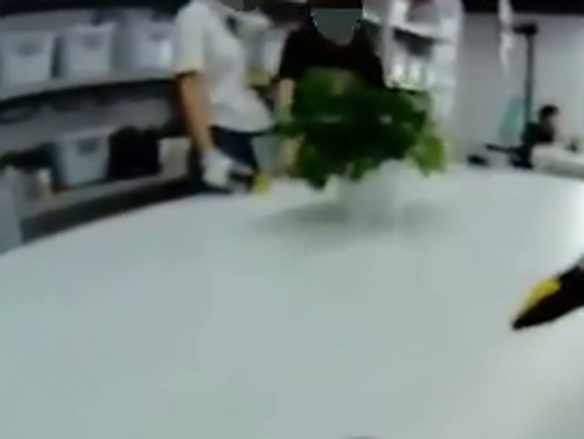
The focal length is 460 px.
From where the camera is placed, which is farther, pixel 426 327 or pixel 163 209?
pixel 163 209

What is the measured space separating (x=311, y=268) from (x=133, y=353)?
0.991 feet

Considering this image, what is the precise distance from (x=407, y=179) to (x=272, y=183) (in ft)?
1.40

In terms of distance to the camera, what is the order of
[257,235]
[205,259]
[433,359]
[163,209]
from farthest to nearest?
[163,209] > [257,235] > [205,259] > [433,359]

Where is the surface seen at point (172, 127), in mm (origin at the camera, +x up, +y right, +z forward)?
(606, -759, 2843)

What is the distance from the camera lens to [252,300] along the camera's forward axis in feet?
1.89

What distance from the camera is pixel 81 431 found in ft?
1.10

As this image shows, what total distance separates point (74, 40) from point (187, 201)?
48.93 inches

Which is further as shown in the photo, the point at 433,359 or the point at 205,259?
the point at 205,259

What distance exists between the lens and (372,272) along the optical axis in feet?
2.13

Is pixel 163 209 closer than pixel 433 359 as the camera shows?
No

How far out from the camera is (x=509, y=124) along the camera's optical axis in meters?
1.99

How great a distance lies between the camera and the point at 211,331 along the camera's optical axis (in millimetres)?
499

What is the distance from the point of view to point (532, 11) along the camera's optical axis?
458.8 cm

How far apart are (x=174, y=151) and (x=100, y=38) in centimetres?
78.8

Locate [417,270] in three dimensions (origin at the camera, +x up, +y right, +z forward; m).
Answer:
(-0.072, 0.182, 0.648)

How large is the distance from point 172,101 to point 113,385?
2.63 m

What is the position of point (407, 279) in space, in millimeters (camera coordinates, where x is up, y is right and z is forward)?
(-81, 159, 620)

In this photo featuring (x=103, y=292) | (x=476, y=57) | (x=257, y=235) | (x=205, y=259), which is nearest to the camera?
(x=103, y=292)

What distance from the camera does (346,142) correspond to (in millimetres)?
888

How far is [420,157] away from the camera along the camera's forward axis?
87.3cm

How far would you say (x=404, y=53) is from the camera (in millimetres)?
3944

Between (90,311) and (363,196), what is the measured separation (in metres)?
0.57
